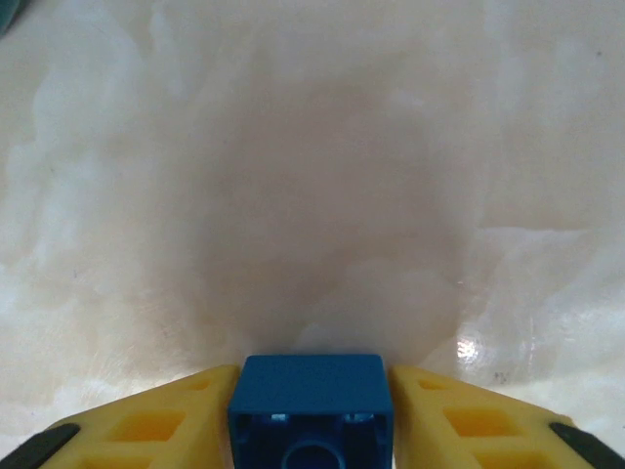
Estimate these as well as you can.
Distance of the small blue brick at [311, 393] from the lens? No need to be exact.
Depth: 8 cm.

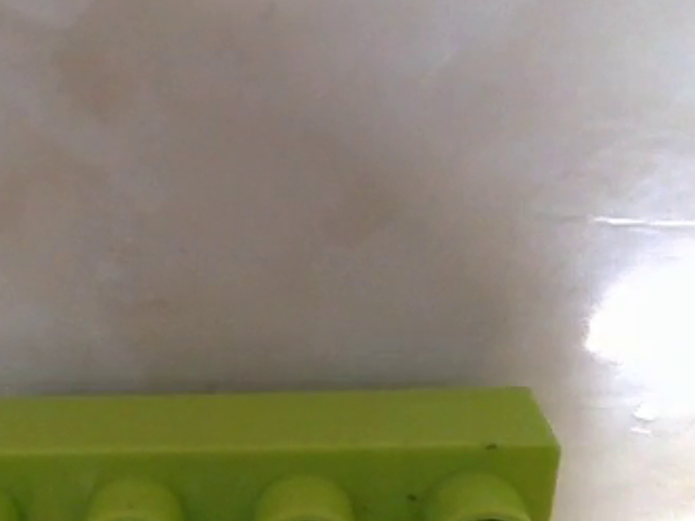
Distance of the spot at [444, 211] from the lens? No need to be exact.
Depth: 9 cm.

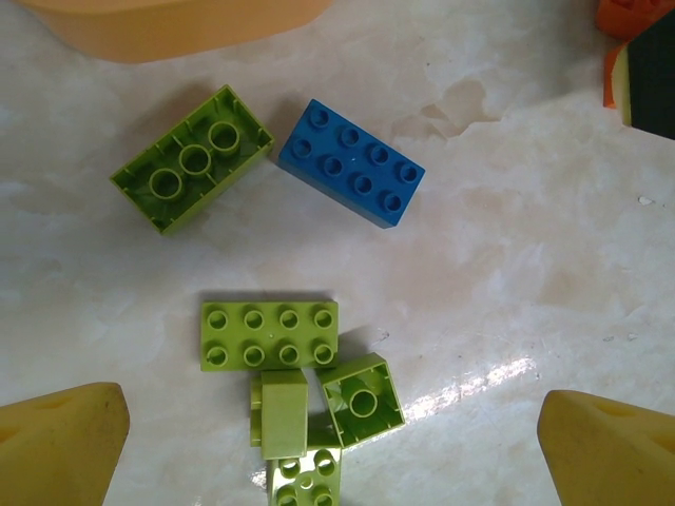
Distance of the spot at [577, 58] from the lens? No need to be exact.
Depth: 24 cm.

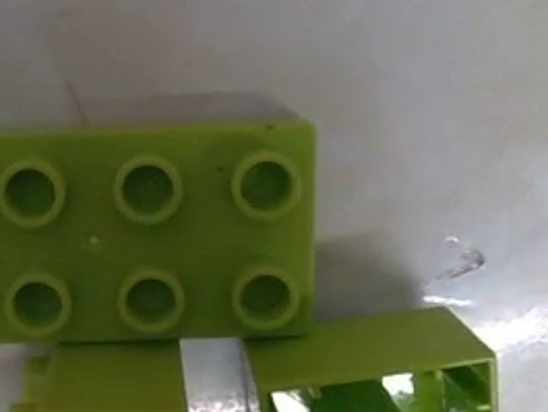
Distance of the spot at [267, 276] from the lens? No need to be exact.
Depth: 12 cm.

